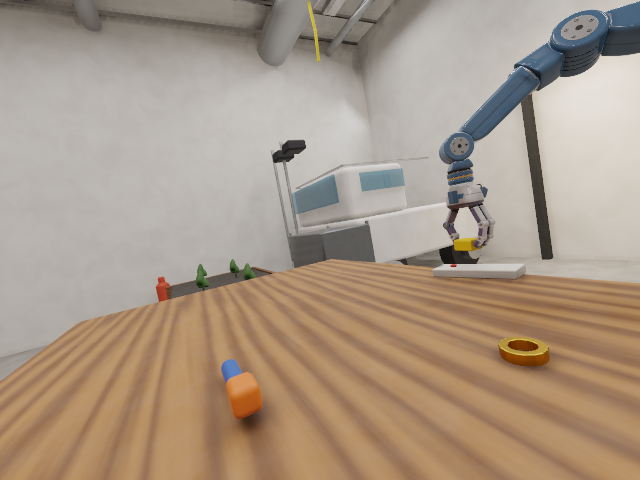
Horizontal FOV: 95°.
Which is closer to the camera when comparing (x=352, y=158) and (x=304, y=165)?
(x=304, y=165)

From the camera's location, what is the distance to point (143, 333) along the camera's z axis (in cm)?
76.0

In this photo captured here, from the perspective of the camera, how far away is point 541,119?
3797 mm

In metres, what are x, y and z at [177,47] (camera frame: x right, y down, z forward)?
(-2.472, -3.339, 5.081)

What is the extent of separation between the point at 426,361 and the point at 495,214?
4963 mm

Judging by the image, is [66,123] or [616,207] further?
[66,123]

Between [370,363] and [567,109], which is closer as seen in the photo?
[370,363]

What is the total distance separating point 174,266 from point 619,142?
6.21 metres

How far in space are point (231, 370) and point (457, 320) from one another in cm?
36.5

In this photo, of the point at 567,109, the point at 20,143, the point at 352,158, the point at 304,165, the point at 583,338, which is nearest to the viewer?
the point at 583,338

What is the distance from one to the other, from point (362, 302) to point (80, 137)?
559.3cm

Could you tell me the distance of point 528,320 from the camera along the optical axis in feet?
1.46

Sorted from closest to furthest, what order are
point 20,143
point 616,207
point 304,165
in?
1. point 616,207
2. point 20,143
3. point 304,165

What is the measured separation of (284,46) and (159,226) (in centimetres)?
385.5

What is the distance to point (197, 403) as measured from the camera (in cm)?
38.0

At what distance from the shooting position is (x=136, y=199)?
476.6cm

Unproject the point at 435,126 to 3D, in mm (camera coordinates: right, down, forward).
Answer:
(2066, -2030, 5240)

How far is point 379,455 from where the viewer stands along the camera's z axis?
248 mm

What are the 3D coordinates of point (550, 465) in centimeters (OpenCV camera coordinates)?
(16.7, 16.4, 21.3)

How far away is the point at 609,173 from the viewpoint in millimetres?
3316

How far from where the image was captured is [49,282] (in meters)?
4.27

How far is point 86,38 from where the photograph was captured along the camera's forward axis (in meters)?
4.53

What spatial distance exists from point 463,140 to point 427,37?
221.98 inches
